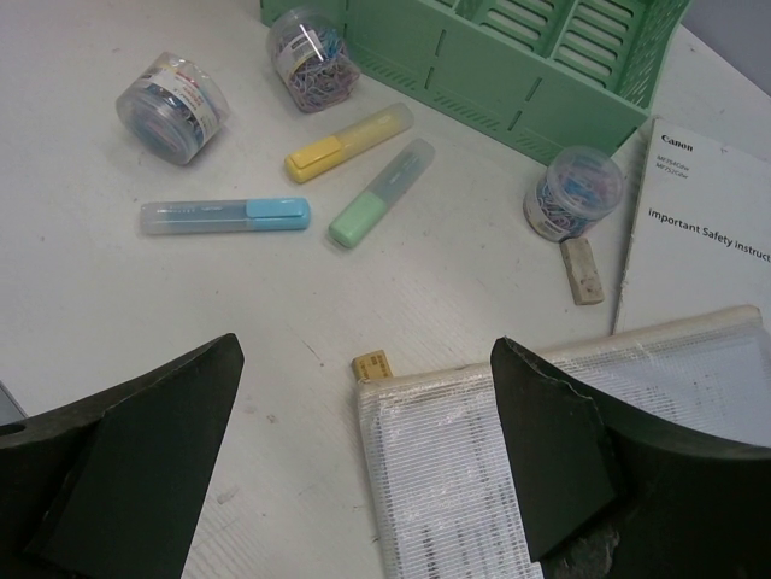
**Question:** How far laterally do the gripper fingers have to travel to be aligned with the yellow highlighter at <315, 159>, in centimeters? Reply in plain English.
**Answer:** Measured left/right from the fingertips, the yellow highlighter at <315, 159> sits 5.0 centimeters left.

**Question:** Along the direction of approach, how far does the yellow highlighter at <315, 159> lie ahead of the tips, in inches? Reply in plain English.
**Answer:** In the pointing direction, the distance still to close between the jaws and the yellow highlighter at <315, 159> is 9.0 inches.

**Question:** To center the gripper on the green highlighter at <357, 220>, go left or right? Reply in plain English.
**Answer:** For alignment with the green highlighter at <357, 220>, the direction of travel is left.

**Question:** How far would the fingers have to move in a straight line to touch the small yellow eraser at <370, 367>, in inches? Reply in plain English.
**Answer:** The Euclidean distance from the gripper fingertips to the small yellow eraser at <370, 367> is 6.8 inches.

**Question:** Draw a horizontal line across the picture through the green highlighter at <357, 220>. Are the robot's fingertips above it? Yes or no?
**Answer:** No.

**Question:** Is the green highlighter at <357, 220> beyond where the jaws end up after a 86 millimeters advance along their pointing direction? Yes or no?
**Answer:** Yes.

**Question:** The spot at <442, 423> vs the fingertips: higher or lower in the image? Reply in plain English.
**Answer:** The spot at <442, 423> is lower in the image.

